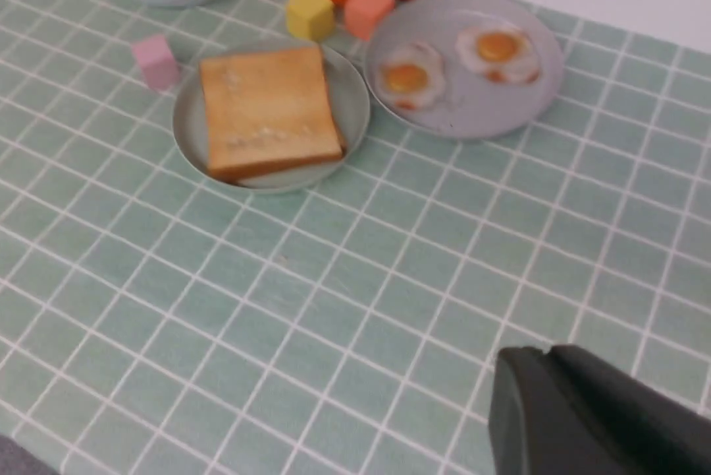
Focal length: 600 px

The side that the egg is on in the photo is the right.
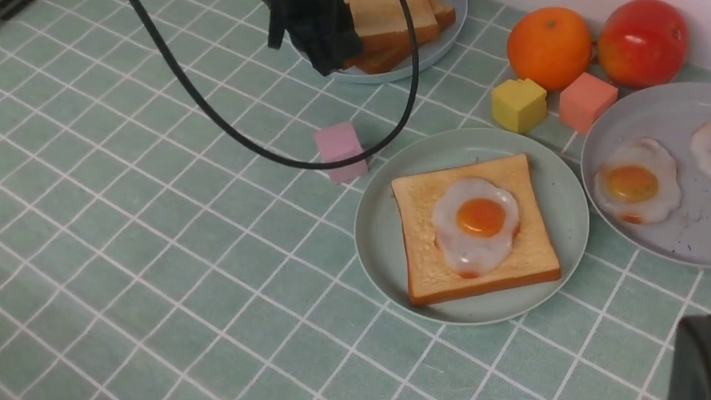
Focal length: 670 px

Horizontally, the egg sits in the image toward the right.
